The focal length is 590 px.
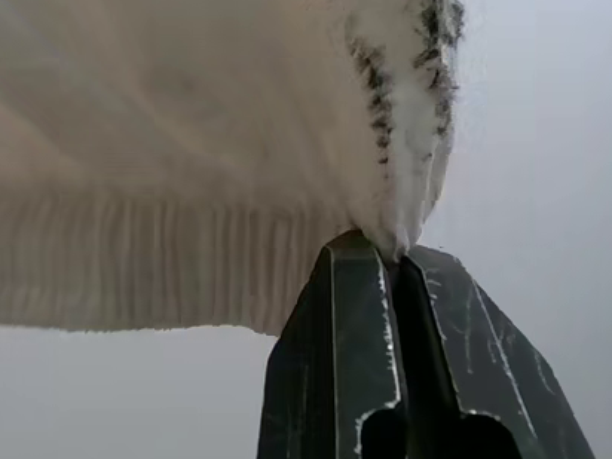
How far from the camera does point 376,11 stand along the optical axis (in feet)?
0.225

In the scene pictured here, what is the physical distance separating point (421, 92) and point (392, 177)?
0.012 metres

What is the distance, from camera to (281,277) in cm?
11.6

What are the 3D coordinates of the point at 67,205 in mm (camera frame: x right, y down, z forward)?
(-50, -5, 126)

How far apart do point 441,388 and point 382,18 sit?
0.141 ft

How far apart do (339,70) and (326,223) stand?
0.036 metres

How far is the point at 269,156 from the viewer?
10.6cm

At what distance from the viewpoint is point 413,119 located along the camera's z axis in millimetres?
73

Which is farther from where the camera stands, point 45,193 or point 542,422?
point 45,193

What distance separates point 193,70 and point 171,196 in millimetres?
25

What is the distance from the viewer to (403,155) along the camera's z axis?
0.076 meters

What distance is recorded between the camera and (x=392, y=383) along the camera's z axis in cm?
6.2

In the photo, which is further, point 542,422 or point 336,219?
point 336,219

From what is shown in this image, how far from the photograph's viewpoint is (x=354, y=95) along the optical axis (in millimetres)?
76

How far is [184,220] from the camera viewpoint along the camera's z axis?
0.377 feet

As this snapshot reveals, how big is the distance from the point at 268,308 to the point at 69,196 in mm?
48

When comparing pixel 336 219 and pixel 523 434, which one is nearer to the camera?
pixel 523 434

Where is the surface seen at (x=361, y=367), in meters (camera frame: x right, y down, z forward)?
(0.006, 0.015, 0.063)

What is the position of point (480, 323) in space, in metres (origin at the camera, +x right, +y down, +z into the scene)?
(0.021, 0.011, 0.069)

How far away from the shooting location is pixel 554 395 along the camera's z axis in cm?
6.2
